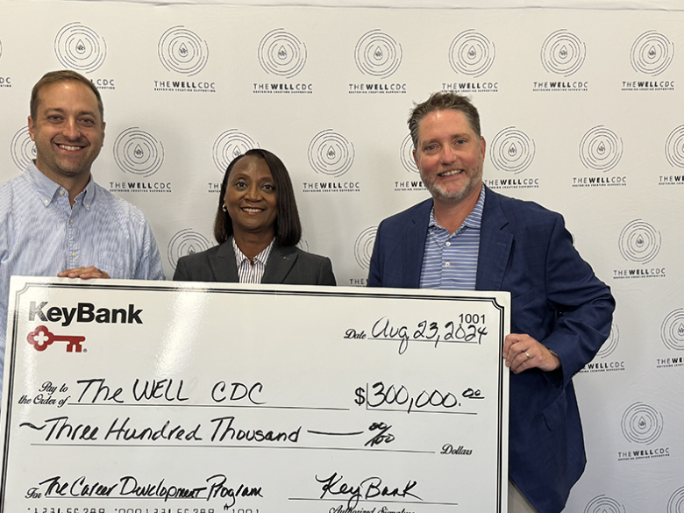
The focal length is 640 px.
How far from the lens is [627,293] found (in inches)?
96.1

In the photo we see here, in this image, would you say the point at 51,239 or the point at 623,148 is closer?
the point at 51,239

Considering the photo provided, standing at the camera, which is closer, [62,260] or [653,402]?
[62,260]

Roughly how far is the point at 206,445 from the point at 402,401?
19.5 inches

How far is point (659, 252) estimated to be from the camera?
245 centimetres

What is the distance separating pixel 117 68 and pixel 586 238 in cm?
180

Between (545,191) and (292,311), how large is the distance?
1.24 m

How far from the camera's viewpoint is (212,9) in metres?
2.24

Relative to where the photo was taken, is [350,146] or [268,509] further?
[350,146]

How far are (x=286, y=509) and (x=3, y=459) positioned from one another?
2.22ft

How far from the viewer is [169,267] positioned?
2265 millimetres

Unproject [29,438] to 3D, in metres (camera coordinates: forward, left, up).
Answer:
(1.49, 0.74, -0.43)

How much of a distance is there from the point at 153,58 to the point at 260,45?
0.38 m

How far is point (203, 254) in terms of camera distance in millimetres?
1910

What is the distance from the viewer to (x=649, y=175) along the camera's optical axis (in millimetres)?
2432

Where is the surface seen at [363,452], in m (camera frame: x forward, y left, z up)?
(1.57, -0.05, -0.48)

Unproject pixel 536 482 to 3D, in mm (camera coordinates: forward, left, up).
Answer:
(1595, -484, -565)

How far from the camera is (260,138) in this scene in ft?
7.45

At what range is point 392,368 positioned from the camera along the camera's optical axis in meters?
1.58

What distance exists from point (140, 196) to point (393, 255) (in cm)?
101

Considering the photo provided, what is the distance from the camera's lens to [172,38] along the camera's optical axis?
223cm
